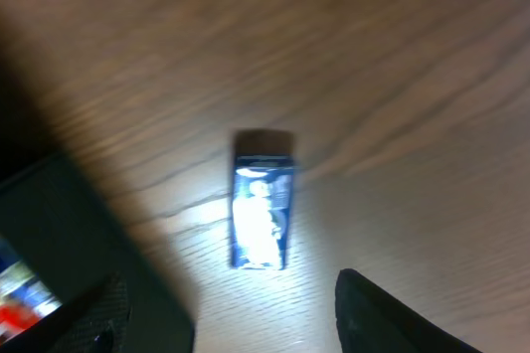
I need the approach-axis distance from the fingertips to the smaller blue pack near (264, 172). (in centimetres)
Something like 10.1 centimetres.
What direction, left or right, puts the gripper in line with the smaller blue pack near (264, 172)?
I'm going with right.
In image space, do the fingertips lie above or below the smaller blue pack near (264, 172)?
In the picture, the fingertips are below the smaller blue pack near (264, 172).
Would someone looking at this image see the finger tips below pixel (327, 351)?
No.
